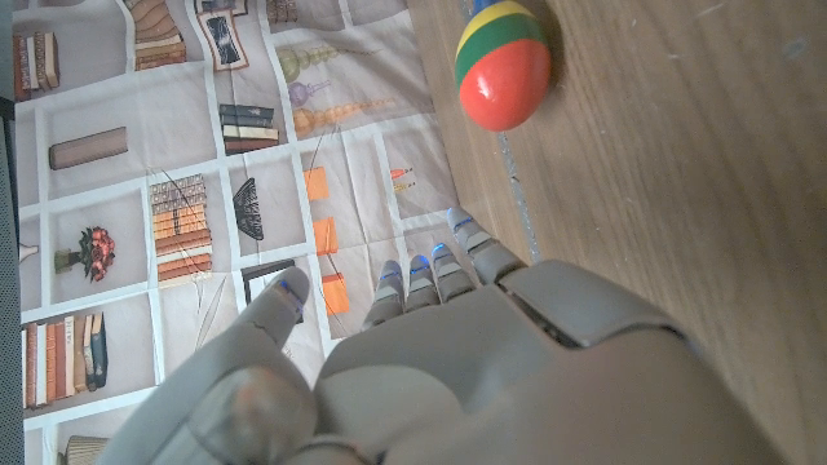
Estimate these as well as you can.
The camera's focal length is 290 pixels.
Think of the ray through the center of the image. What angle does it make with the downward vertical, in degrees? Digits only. 88
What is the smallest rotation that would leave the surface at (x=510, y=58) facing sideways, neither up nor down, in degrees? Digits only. 8
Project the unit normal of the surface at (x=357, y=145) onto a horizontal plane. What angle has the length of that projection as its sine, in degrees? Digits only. 89
